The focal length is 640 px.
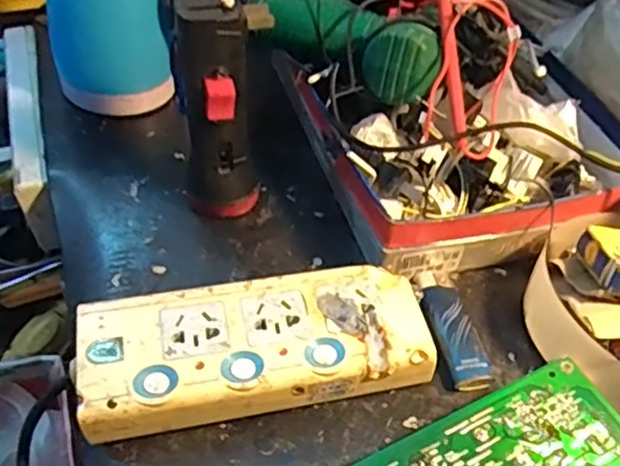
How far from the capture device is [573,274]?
35.5 centimetres

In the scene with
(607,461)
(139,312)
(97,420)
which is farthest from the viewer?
(139,312)

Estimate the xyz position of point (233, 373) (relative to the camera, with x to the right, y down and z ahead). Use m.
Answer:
(-0.037, 0.068, 0.307)

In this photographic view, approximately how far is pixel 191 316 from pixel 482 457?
159 mm

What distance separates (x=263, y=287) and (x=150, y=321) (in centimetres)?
6.1

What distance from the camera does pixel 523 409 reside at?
0.281m

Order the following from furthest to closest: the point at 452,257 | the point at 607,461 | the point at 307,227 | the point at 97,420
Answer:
1. the point at 307,227
2. the point at 452,257
3. the point at 97,420
4. the point at 607,461

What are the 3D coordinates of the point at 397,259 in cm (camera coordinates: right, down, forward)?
(5.2, 1.6, 37.1)

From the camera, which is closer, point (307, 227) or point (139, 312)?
point (139, 312)

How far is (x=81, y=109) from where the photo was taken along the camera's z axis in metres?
0.504

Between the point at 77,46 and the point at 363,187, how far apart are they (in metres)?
0.234

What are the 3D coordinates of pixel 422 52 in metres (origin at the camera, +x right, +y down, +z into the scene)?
(0.069, -0.107, 0.400)

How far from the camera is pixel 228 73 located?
0.370m

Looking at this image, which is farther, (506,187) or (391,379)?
(506,187)

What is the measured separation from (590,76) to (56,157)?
37.7cm

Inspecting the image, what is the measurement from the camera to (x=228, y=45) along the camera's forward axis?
359 millimetres

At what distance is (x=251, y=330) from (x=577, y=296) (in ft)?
0.594

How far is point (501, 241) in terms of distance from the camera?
1.262ft

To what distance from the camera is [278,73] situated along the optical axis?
554 mm

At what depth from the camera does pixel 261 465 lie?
0.300 m

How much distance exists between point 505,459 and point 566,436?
3.3 cm

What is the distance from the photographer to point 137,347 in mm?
314
